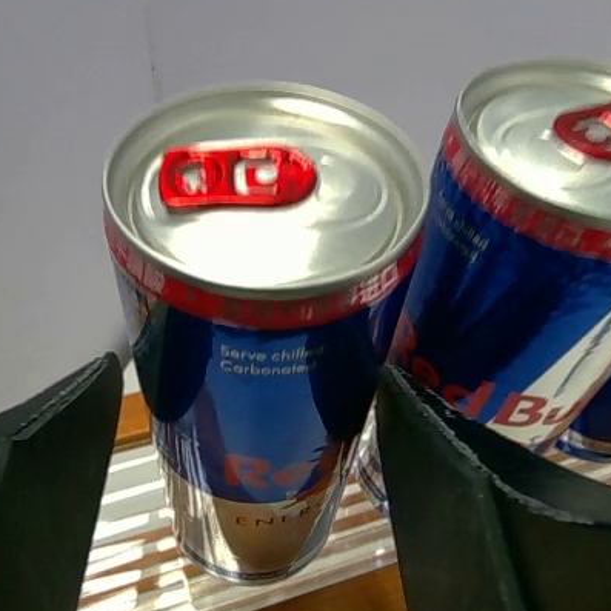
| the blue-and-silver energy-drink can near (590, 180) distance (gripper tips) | 9 cm |
